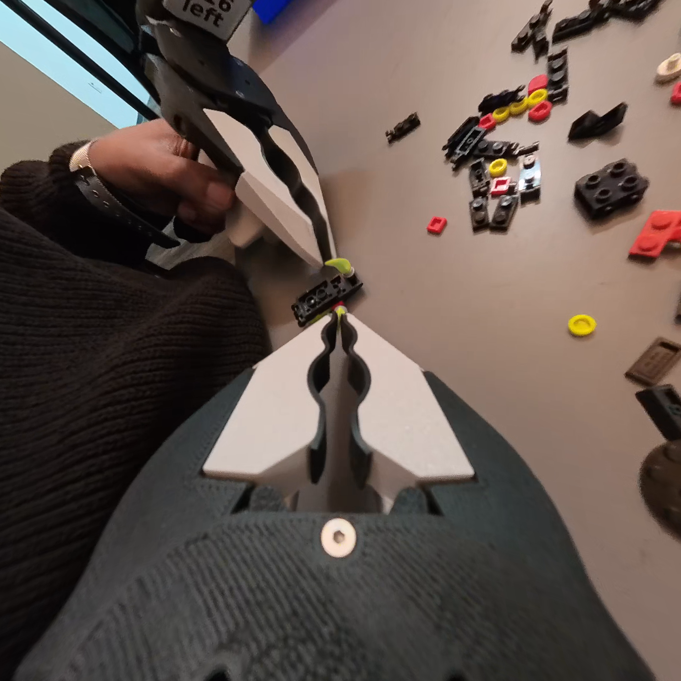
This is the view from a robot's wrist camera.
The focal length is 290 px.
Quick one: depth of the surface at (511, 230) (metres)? 0.136 metres
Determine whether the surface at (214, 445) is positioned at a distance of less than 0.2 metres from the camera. yes
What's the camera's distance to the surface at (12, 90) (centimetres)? 240.7 centimetres
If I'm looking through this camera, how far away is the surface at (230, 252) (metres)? 0.266 metres
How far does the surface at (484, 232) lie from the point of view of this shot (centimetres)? 14.3 centimetres
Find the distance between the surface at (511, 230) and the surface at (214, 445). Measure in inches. 6.0 inches
